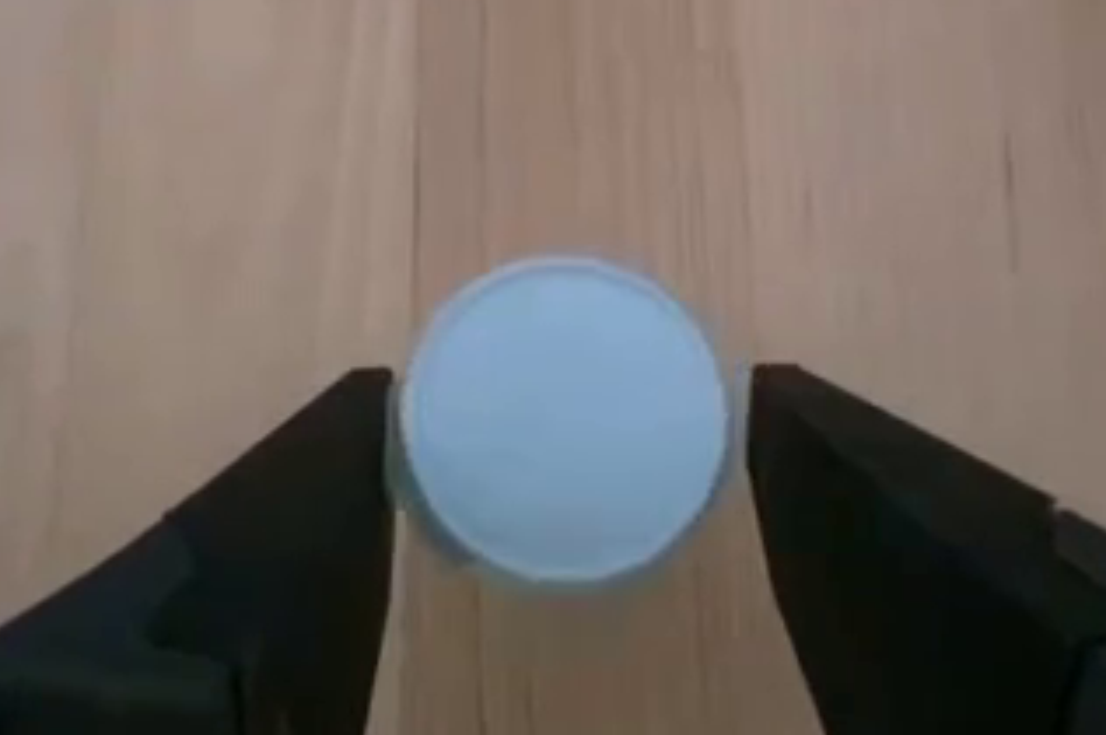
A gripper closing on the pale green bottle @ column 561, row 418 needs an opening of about 1in.
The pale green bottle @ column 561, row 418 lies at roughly 4in from the camera.
